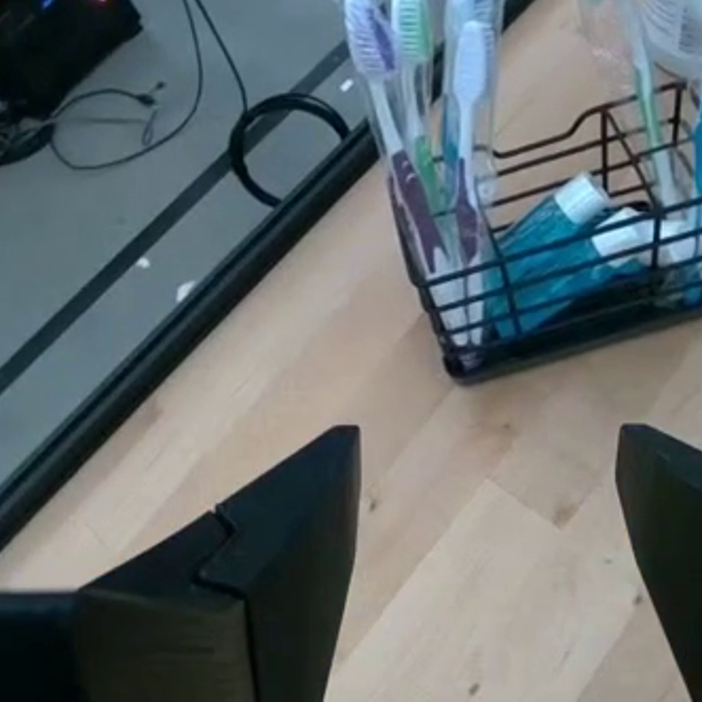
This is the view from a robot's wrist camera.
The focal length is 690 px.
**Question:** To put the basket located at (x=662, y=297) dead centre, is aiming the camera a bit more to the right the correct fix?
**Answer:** yes

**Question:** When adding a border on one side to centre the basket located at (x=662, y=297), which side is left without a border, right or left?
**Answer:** left

